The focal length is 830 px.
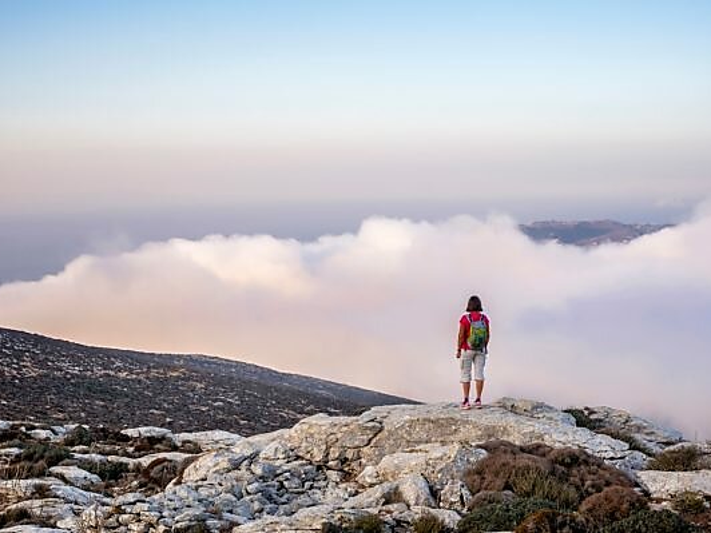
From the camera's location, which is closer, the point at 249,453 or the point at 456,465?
the point at 456,465

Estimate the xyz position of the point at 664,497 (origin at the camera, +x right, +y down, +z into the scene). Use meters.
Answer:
(5.79, 4.33, 15.47)

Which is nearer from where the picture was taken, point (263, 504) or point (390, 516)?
point (390, 516)

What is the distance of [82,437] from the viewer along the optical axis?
2759cm

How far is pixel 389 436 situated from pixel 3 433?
14.3 meters

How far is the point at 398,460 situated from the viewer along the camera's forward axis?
58.5 feet

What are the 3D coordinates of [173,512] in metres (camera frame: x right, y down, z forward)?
(-3.28, 4.42, 14.89)

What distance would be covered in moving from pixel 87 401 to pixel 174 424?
607 cm

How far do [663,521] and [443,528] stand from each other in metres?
3.38

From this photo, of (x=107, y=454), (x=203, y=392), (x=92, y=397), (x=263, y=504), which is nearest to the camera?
(x=263, y=504)

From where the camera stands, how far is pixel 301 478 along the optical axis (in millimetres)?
18738

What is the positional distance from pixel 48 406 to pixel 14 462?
1824cm

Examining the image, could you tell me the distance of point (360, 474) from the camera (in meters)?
18.7

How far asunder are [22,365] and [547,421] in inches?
1517

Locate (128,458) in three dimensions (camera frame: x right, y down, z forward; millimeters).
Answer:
(-6601, 5610, 24162)

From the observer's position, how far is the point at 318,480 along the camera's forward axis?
18.8 m

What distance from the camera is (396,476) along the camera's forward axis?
17.5m

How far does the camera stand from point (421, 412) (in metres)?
21.4

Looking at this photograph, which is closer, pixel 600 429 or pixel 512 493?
pixel 512 493

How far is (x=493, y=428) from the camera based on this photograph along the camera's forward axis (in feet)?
66.3

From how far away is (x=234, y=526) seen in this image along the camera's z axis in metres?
14.2

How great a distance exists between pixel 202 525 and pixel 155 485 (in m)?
7.01

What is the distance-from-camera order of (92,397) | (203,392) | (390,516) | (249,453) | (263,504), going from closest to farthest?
(390,516) → (263,504) → (249,453) → (92,397) → (203,392)
